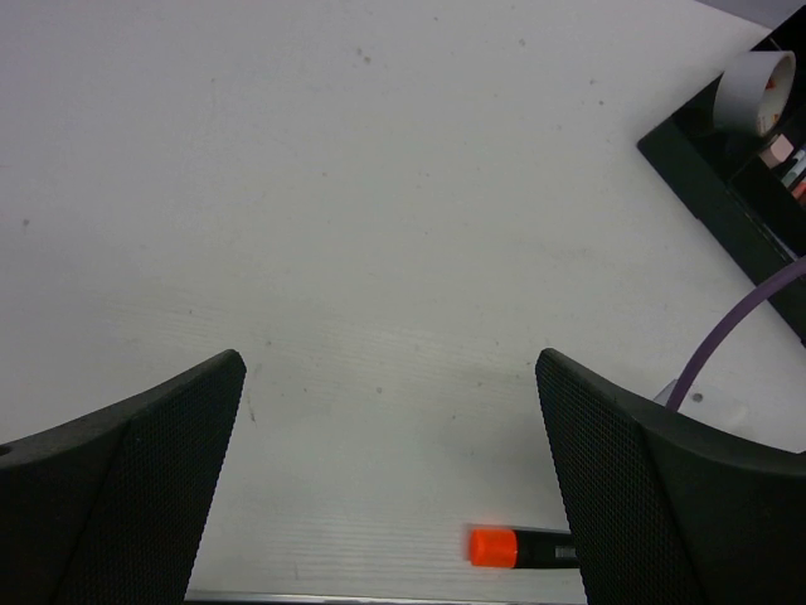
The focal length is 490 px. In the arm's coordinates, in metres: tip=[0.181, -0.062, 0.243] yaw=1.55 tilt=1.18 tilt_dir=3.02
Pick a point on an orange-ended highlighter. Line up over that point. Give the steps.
Orange-ended highlighter: at (496, 547)
Where the gripper would land: (318, 436)
Gap right in the picture ≈ 0.134 m
Gap up in the picture ≈ -0.078 m
Picture right, in the arm's axes = (cos(yaw), sin(yaw)) = (cos(1.55), sin(1.55)) = (0.021, 1.000)
Picture up, in the arm's axes = (-sin(yaw), cos(yaw)) = (-1.000, 0.021)
Move = gap right × picture right + gap up × picture up = 0.134 × (0.021, 1.000) + (-0.078) × (-1.000, 0.021) = (0.081, 0.132) m
Target = tip + move = (0.181, -0.062) + (0.081, 0.132) = (0.262, 0.070) m
Distance to move = √(0.081² + 0.132²) = 0.155 m
Already lined up (within 0.02 m)? 0.155 ≥ 0.02, so no
